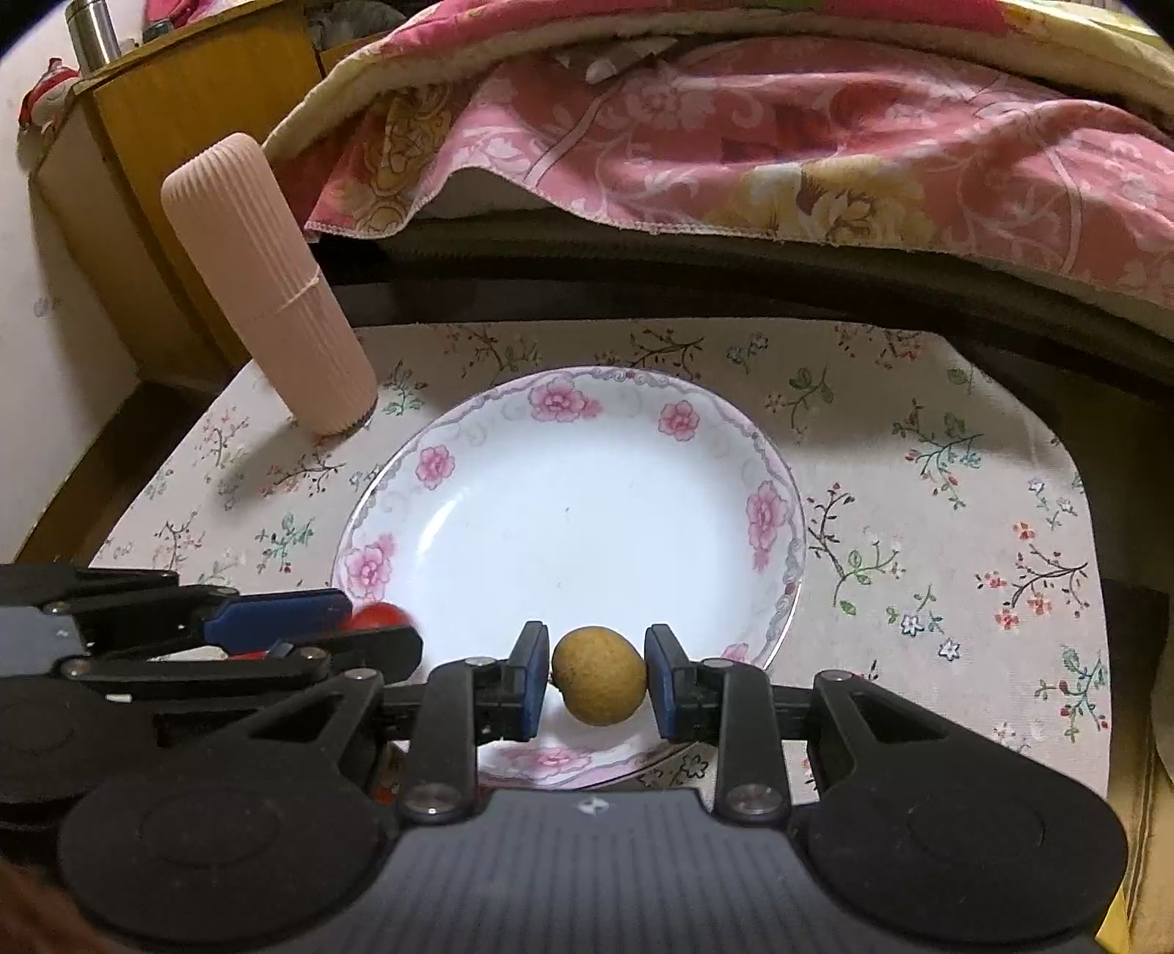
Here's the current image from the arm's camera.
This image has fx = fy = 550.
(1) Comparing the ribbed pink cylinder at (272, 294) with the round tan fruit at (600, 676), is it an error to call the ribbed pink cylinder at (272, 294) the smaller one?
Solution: Yes
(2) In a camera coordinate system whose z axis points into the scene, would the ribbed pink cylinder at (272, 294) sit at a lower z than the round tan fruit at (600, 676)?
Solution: No
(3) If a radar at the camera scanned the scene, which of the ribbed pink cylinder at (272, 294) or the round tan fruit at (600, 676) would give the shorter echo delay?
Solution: The round tan fruit
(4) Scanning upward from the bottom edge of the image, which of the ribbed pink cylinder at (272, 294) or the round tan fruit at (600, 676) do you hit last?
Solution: The ribbed pink cylinder
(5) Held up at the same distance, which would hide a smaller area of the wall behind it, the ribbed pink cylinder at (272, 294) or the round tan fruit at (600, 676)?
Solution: The round tan fruit
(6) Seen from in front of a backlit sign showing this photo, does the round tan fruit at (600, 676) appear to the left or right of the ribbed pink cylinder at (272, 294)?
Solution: Right
